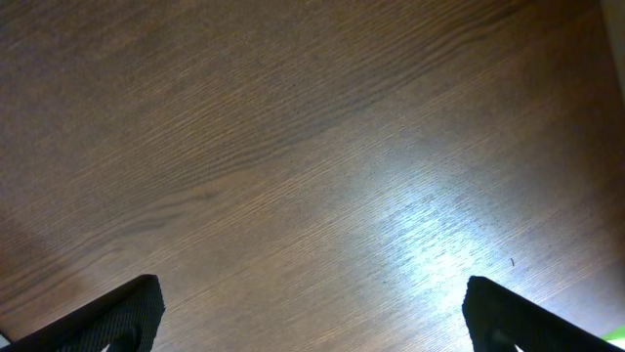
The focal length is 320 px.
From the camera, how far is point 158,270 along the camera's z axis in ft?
0.93

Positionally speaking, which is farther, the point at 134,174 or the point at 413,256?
the point at 413,256

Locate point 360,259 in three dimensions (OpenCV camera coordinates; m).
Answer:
(0.049, 0.081, 0.302)

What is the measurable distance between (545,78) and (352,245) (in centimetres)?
23.0

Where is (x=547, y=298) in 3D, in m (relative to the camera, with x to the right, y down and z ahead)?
(0.257, 0.134, 0.339)

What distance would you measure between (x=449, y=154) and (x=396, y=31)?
116 millimetres

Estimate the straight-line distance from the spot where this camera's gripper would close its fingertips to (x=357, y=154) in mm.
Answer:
195

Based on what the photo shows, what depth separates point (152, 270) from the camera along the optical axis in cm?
28.2

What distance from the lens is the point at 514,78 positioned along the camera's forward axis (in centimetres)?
27.7

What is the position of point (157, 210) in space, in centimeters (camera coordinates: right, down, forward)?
(-13.0, 3.1, 27.0)

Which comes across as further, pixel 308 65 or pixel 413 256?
pixel 413 256

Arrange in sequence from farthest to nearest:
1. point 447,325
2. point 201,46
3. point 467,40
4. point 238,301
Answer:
point 447,325 > point 238,301 > point 467,40 > point 201,46

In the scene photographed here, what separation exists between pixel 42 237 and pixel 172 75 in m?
0.18

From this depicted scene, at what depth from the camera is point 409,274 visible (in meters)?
0.31

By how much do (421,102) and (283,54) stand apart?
4.86 inches

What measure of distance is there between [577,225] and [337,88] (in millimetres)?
287

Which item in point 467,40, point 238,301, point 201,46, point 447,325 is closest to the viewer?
point 201,46

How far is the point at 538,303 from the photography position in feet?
1.11

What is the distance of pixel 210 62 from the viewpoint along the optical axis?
0.807 feet

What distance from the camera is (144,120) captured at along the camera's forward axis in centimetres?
25.1

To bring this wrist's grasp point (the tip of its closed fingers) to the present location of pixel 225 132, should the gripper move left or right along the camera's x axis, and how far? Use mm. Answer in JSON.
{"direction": "left", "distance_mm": 69}

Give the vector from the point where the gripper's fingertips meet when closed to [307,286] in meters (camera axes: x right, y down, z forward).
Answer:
(-0.002, 0.072, 0.208)

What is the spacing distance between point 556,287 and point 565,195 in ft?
0.34

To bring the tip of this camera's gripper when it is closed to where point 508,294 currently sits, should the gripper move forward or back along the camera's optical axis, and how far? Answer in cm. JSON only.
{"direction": "back", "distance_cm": 1.8}

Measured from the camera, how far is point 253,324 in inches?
12.07

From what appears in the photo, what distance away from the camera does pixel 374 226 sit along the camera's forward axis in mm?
296

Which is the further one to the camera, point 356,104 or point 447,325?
point 447,325
